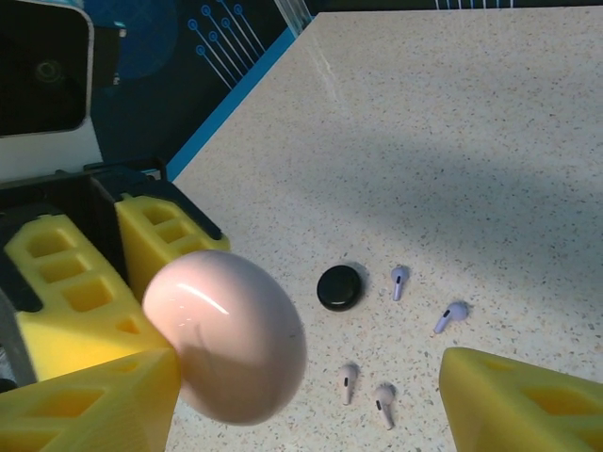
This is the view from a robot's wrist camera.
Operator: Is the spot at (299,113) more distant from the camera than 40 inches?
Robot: no
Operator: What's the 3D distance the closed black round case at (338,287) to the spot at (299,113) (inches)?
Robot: 12.9 inches
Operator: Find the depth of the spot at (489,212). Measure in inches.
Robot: 14.1 inches
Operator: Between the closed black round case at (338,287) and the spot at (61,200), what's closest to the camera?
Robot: the spot at (61,200)
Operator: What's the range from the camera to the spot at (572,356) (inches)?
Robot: 10.7 inches
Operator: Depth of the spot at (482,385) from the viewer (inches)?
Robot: 2.9 inches
